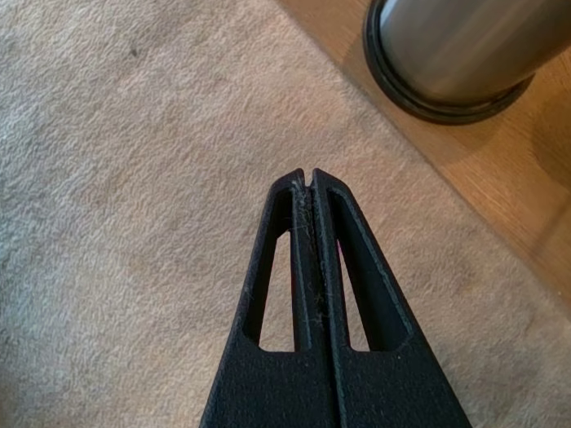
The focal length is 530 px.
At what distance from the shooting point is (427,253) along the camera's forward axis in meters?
0.685

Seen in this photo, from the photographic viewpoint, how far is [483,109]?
2.275 feet

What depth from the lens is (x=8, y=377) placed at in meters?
0.634

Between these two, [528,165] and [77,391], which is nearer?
[77,391]

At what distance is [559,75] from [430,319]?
1.213 feet

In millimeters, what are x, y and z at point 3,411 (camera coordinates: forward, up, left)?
(629, -241, 344)

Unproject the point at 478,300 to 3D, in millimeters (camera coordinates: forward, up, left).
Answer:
(682, -110, -242)

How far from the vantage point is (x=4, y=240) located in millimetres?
651

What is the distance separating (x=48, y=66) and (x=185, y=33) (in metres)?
0.183

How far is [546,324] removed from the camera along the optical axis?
0.683 meters

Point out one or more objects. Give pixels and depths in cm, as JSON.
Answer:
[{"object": "grey carpet", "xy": [25, 118], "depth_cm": 67.0}]

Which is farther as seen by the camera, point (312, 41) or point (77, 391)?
point (312, 41)

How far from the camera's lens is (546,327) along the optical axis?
683mm

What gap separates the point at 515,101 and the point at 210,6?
422 millimetres

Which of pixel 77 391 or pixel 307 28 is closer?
pixel 77 391

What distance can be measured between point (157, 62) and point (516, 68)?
429 millimetres

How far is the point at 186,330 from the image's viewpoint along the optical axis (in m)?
0.655

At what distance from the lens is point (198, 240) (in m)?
0.667
